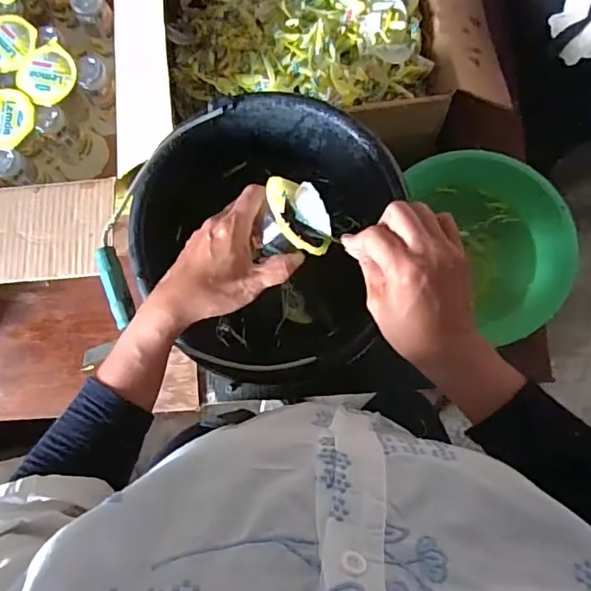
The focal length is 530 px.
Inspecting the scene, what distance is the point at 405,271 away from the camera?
1.260 ft

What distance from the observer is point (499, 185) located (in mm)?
709

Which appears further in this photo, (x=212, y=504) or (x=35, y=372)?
(x=35, y=372)

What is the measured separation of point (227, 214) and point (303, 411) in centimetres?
16.7

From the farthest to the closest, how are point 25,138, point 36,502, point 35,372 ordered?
1. point 35,372
2. point 25,138
3. point 36,502

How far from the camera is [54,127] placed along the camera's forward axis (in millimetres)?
628

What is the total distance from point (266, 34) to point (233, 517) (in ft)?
1.845

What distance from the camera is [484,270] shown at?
72.0 cm

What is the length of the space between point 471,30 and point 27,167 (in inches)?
22.75

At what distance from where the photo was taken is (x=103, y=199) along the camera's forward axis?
597 mm

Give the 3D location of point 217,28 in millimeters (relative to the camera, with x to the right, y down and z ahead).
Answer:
(-98, -320, 637)

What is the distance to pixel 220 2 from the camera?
0.643 meters

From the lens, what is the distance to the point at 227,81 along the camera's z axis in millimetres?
645

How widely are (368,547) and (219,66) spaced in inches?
22.73

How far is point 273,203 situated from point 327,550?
0.270m

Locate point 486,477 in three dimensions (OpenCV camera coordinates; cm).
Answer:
(9.2, 9.1, 27.3)

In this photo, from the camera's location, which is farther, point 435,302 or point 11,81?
point 11,81

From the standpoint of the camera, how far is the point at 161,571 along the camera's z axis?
0.213 metres

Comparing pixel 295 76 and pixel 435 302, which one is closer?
pixel 435 302

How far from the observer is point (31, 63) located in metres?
0.631

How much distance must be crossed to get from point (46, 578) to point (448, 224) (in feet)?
1.142

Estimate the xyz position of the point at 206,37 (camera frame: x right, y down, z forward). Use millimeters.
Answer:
(-114, -315, 646)

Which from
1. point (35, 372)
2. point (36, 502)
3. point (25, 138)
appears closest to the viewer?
point (36, 502)
